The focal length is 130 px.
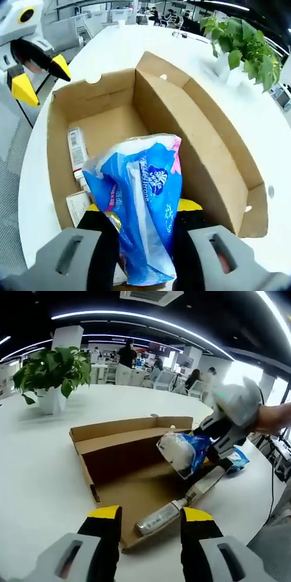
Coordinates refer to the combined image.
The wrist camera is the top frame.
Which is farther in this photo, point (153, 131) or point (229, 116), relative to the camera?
point (229, 116)

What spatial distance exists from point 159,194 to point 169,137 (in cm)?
4.4

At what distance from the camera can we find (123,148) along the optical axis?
8.4cm

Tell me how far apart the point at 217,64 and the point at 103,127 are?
1.693 ft

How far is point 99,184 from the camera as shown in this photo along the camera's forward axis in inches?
3.33

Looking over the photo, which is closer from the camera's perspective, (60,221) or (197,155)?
(60,221)

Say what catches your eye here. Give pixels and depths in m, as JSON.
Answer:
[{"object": "blue-and-white tissue pack", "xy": [140, 212], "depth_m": 0.064}, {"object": "open shoe box", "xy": [101, 127], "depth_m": 0.231}]

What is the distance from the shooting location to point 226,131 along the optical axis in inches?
8.75

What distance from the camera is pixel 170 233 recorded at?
0.063 meters

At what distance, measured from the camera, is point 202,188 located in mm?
129

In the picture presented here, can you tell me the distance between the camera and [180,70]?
0.790 feet

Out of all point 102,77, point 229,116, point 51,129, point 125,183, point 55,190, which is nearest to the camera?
point 125,183

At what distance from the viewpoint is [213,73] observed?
1.402ft

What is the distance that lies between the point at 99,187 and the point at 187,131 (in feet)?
0.355

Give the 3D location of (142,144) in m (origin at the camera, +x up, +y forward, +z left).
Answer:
(0.000, 0.086, 0.002)

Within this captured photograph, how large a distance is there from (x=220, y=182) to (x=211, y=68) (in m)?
0.557

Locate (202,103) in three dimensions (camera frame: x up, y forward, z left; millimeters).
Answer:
(94, 256, -127)

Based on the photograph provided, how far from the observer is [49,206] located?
15.4 centimetres
